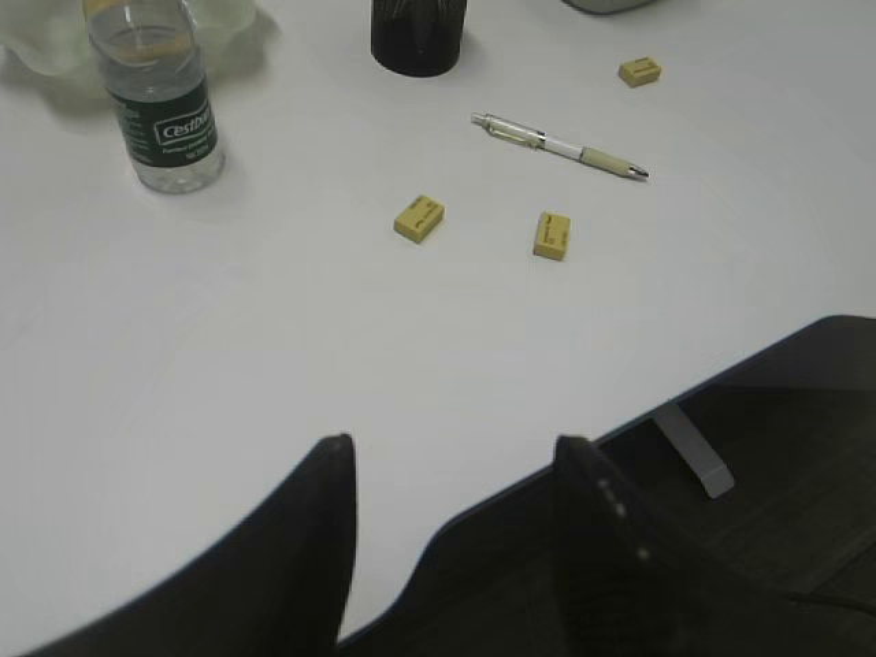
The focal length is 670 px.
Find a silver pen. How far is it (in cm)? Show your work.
Location: (509, 130)
Edge pixels: (471, 118), (647, 177)
Size in pixels = sqrt((647 - 471)**2 + (177 - 118)**2) = 186 px
True size ~ 14.4 cm
Distance = focal length * true size / size in pixels = 670 * 14.4 / 186 = 51.9 cm
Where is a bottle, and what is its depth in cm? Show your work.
Location: (141, 40)
Edge pixels: (116, 101), (204, 76)
Size in pixels = sqrt((204 - 116)**2 + (101 - 76)**2) = 91 px
True size ~ 5.2 cm
Distance = focal length * true size / size in pixels = 670 * 5.2 / 91 = 38.3 cm
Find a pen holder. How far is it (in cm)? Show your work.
Location: (415, 33)
Edge pixels: (371, 38), (460, 38)
Size in pixels = 460 - 371 = 89 px
True size ~ 7.4 cm
Distance = focal length * true size / size in pixels = 670 * 7.4 / 89 = 55.7 cm
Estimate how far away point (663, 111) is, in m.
0.575
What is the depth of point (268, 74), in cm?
54.5
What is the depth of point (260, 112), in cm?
51.5
